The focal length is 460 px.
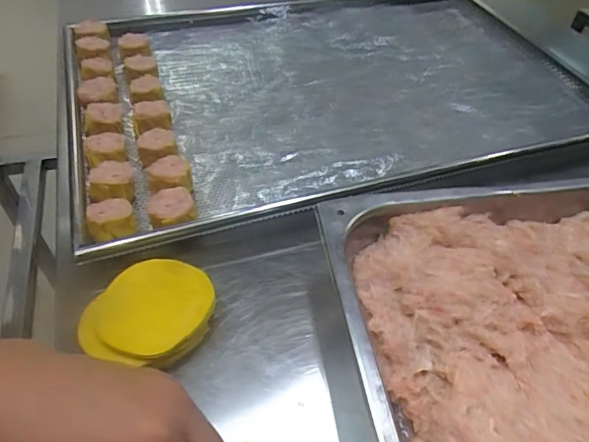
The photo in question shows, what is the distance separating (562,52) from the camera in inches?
60.95

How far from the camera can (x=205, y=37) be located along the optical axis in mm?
680

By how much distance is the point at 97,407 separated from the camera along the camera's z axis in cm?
21.7

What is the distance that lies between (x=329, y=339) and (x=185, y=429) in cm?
14.7

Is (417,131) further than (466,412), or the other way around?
(417,131)

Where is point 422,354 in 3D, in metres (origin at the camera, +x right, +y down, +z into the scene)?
(0.085, 0.089, 0.297)

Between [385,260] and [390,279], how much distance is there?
0.61 inches

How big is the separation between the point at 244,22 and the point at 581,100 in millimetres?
484

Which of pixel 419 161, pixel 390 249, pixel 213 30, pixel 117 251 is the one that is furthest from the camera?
pixel 213 30

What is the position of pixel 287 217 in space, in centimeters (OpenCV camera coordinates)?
(-0.6, -0.3, 42.9)

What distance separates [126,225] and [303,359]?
0.602 feet

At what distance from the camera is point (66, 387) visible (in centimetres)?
22.7

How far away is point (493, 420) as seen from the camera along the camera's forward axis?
26.0 centimetres

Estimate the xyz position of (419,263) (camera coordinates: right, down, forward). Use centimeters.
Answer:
(9.1, 3.1, 32.6)

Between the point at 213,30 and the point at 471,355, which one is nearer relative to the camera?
the point at 471,355

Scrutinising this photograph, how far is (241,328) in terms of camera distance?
356 mm

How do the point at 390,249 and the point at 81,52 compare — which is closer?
the point at 390,249

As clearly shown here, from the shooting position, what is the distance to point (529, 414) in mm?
266

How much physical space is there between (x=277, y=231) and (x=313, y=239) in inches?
1.41

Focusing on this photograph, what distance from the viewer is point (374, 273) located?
323mm

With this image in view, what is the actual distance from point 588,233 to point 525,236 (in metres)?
0.053

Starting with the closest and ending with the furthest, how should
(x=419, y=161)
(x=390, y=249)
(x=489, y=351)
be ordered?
(x=489, y=351)
(x=390, y=249)
(x=419, y=161)

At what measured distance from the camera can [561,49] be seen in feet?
5.094
